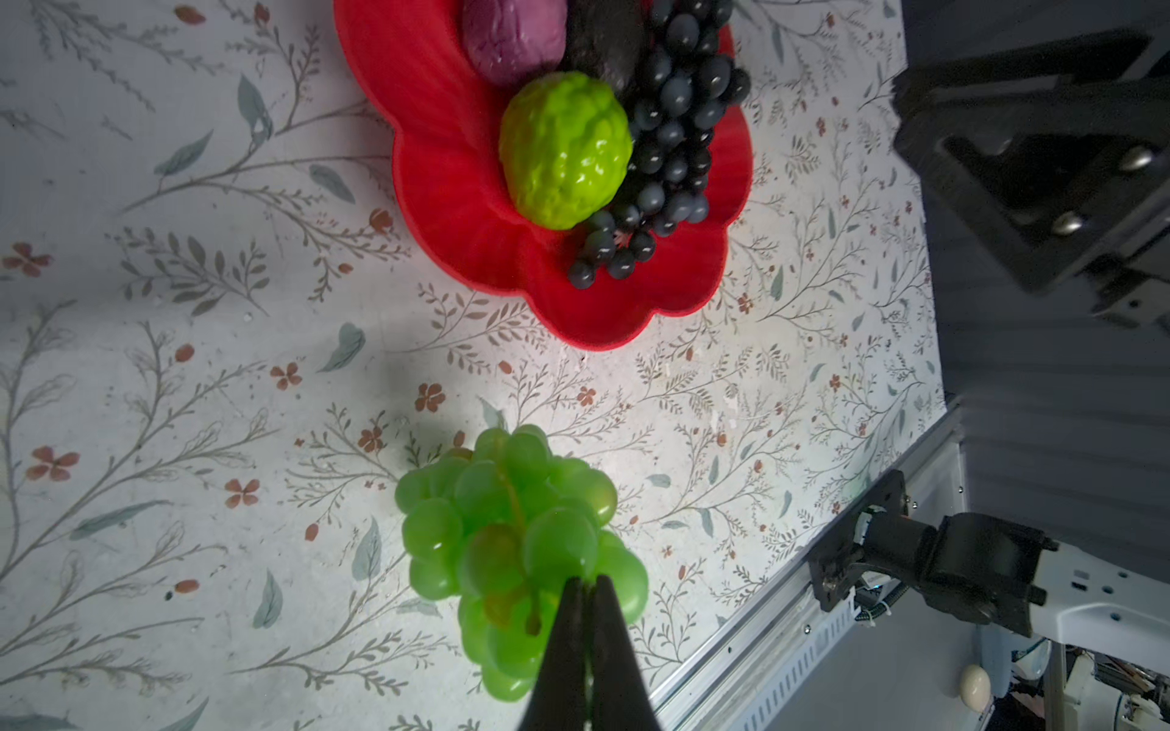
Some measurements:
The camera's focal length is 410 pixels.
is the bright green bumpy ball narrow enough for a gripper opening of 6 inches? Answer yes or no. Yes.
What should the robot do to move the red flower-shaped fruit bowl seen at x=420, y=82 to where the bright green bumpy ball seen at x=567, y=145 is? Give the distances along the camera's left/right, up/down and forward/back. Right: 3.0 inches; down: 1.4 inches; back: 0.4 inches.
